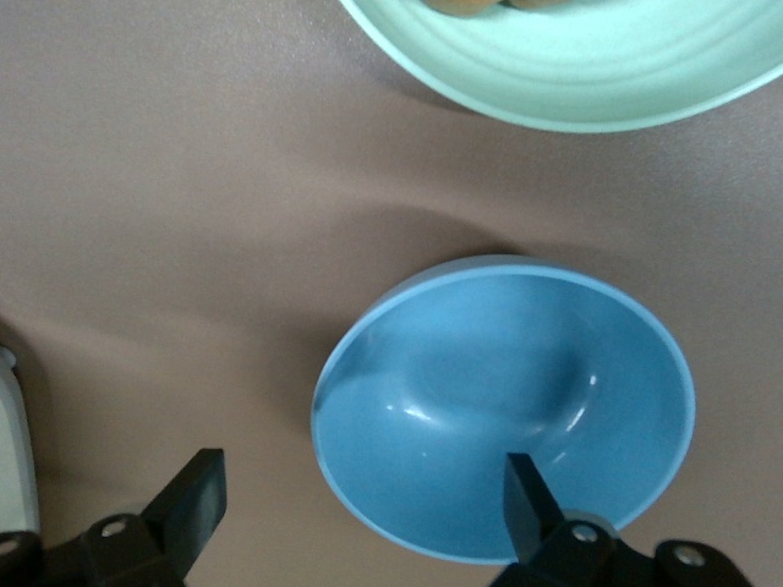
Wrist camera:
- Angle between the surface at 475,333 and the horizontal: 3 degrees
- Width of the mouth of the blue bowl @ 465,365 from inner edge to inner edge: 5.1 inches
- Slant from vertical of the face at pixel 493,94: 31 degrees
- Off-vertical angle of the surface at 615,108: 33 degrees
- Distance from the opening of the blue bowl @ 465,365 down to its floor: 2.0 inches
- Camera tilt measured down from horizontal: 66 degrees
